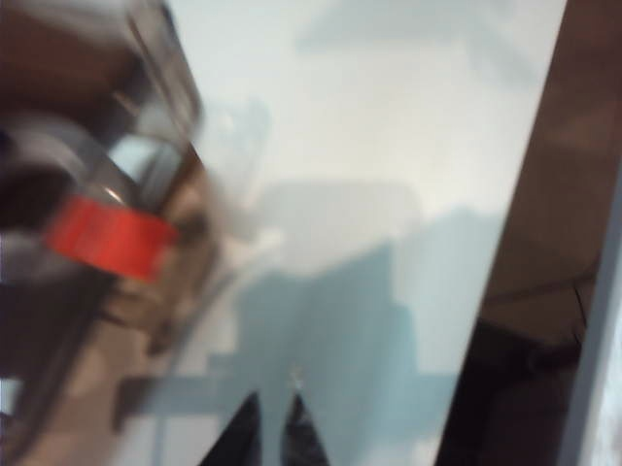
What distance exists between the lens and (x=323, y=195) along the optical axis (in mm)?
241

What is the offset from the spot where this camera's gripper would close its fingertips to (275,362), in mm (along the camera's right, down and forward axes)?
(-11, 23, 114)

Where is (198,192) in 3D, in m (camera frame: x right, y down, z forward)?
(-0.066, -0.023, 0.243)

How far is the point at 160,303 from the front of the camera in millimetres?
220

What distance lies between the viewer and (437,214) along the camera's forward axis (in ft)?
0.775

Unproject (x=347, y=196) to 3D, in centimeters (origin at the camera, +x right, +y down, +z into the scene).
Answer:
(1.5, -2.1, 24.1)

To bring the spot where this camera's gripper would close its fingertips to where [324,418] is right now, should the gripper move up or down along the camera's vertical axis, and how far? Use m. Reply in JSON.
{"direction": "down", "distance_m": 0.045}

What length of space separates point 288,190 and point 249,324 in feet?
0.248

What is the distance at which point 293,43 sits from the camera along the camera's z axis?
0.926 feet

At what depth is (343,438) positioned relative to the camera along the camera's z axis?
0.644ft

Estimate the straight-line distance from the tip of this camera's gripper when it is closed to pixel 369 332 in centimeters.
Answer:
12.4

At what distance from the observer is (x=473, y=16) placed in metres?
0.287

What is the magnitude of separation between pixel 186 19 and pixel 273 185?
13.8 cm

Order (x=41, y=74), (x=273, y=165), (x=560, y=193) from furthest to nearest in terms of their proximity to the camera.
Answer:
(x=560, y=193)
(x=273, y=165)
(x=41, y=74)

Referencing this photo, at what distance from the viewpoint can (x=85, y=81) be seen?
16.3 cm

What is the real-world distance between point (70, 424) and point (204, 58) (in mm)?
216

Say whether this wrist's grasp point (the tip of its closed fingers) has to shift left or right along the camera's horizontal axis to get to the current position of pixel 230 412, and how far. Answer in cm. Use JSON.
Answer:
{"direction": "left", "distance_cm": 3.1}

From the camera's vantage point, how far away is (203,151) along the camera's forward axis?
253 mm

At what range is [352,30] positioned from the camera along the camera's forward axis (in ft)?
0.936

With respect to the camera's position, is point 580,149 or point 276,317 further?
point 580,149

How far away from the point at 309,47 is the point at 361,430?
0.224 m

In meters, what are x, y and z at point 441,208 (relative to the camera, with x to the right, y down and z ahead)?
(0.066, -0.014, 0.237)

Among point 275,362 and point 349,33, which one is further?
point 349,33

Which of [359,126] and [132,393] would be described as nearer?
[132,393]

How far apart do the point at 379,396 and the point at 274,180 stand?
0.125 metres

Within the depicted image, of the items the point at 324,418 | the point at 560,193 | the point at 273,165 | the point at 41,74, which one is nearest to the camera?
the point at 41,74

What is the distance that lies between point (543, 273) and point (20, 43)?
109.8 centimetres
